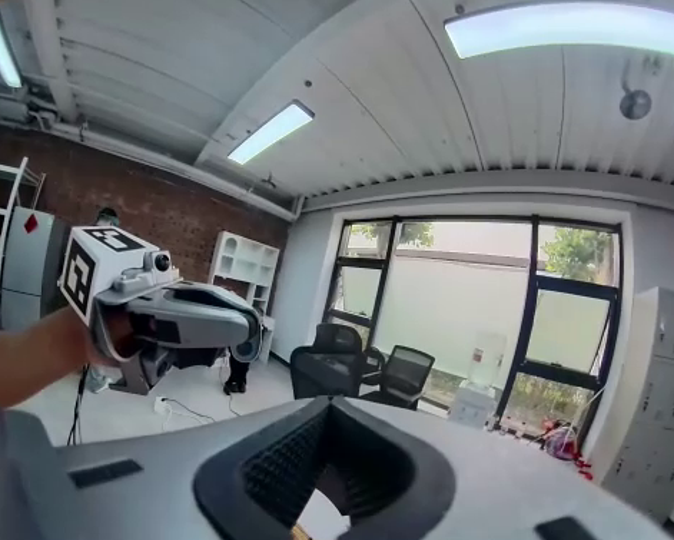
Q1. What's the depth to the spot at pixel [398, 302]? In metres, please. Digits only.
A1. 2.79

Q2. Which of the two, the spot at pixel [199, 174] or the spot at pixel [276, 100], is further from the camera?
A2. spot at pixel [199, 174]

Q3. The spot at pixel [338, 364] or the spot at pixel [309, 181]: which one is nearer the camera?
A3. spot at pixel [338, 364]

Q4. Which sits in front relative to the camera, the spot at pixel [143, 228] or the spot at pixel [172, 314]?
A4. spot at pixel [172, 314]

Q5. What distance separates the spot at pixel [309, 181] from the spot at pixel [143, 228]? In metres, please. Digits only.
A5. 2.50

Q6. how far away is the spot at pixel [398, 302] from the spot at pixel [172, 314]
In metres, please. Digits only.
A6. 2.85

